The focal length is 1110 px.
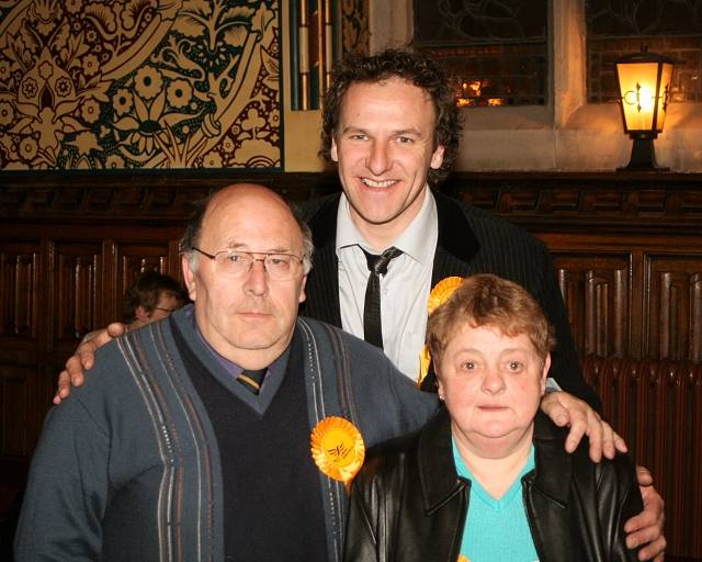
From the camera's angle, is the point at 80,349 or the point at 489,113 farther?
the point at 489,113

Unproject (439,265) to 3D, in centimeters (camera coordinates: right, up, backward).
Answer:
(22, 4, -279)

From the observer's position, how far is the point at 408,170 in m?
2.70

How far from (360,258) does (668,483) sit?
233cm

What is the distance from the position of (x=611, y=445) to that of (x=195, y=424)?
86cm

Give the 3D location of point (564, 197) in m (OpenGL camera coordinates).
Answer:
(0.91, 0.36, -4.75)

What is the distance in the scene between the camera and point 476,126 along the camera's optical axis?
5.34 m

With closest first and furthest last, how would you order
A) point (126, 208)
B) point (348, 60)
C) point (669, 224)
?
point (348, 60) < point (669, 224) < point (126, 208)

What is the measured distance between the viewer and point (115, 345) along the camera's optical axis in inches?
92.7

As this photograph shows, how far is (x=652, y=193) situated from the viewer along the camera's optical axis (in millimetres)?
4621

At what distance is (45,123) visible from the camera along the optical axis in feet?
17.8

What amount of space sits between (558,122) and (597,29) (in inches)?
19.8

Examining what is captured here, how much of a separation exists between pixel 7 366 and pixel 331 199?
3097 millimetres

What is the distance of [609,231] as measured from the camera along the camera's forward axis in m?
4.63

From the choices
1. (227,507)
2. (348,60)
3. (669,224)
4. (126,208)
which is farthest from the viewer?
(126,208)

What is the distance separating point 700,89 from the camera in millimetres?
5152

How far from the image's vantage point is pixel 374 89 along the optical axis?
271 cm

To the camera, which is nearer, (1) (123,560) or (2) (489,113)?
(1) (123,560)

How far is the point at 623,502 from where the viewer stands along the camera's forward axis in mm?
2260

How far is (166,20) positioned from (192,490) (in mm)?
3391

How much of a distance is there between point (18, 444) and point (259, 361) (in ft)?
12.0

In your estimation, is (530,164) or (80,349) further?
(530,164)

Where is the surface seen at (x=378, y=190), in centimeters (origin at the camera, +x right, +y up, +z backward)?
(7, 22, -270)
